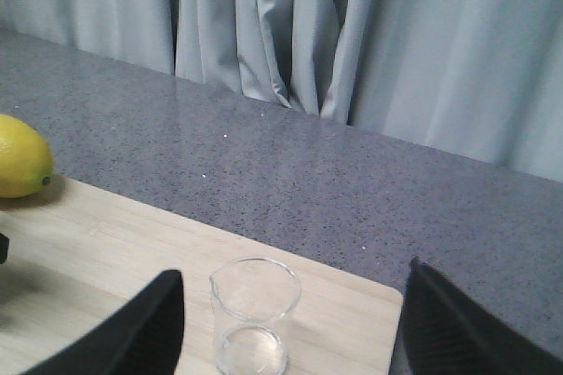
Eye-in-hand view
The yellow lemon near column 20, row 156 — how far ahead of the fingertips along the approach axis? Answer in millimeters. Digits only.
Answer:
242
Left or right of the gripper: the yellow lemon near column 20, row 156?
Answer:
left
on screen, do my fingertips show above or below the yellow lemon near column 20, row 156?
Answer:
below
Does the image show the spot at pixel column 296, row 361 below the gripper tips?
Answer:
yes
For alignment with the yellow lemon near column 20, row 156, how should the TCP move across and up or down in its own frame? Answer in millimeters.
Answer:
left: 214 and down: 40
